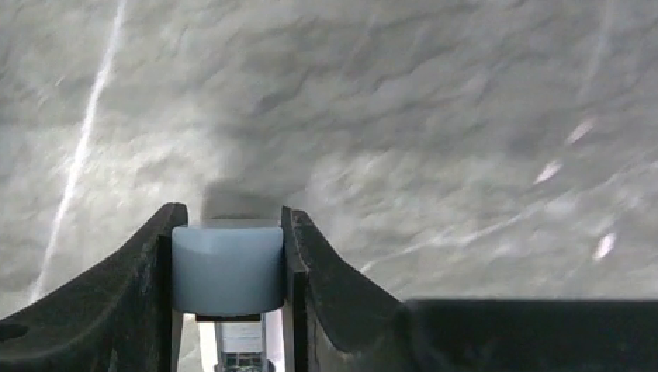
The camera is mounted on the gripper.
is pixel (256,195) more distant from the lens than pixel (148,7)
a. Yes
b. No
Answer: a
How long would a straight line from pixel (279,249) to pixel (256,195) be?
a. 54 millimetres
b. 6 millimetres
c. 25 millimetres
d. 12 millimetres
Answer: a
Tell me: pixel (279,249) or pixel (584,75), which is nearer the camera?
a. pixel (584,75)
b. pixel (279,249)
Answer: b
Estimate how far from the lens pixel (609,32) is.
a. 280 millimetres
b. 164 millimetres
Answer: b
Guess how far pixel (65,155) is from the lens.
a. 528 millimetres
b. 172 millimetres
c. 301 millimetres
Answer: b
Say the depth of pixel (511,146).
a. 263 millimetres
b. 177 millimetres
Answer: b
